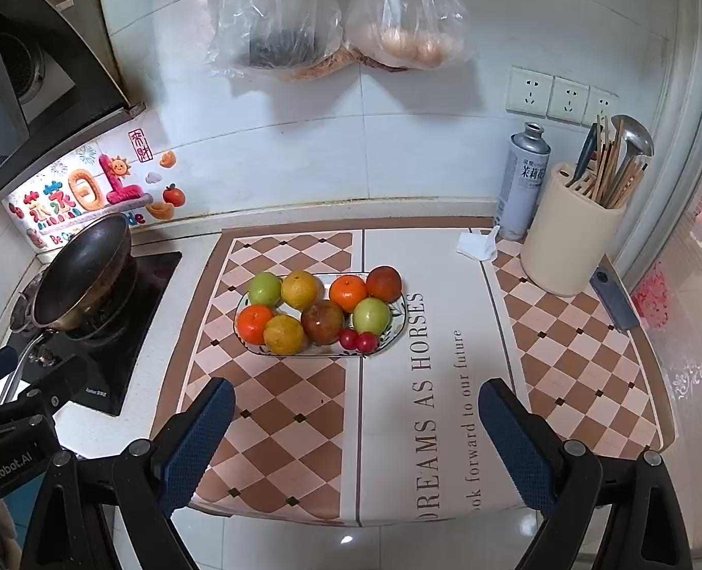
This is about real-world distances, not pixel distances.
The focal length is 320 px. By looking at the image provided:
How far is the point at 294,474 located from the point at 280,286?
285mm

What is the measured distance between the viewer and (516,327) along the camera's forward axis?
1.509ft

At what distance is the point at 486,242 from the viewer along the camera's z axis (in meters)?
0.574

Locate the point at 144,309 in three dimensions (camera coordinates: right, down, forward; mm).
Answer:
(-430, 49, 554)

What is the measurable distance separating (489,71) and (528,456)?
0.561 meters

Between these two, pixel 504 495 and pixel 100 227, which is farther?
pixel 100 227

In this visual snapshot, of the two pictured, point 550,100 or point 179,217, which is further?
point 179,217

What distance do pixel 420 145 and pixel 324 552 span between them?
122.9 cm

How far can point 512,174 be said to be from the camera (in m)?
0.494

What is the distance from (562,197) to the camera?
0.387m

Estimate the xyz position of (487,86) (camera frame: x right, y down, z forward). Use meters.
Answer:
(0.234, -0.346, 0.429)

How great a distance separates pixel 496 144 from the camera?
519 mm

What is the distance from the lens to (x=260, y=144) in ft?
1.772

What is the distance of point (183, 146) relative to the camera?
1.732 ft

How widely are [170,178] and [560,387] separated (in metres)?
0.840

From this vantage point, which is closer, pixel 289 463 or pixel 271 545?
pixel 289 463

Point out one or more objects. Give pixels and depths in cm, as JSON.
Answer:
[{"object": "plate", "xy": [399, 327], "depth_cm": 45.8}]

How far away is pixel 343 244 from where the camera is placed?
618mm
